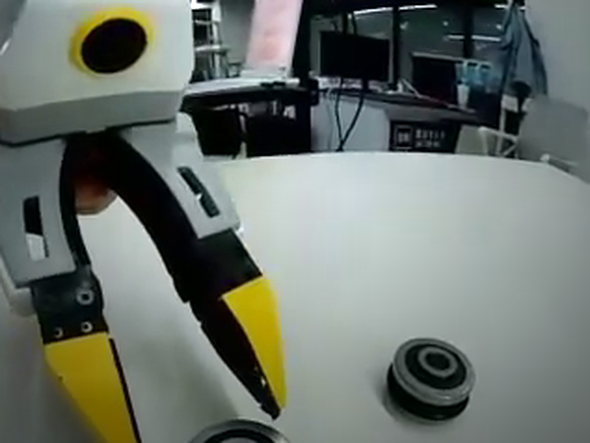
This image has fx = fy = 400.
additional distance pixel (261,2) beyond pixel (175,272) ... 68.6 cm
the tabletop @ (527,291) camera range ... 27.6 cm
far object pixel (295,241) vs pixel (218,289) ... pixel (295,241)
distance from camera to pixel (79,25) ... 10.0 cm
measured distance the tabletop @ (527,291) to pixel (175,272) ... 27.0 cm
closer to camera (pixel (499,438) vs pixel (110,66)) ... pixel (110,66)
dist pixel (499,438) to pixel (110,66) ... 21.8 cm
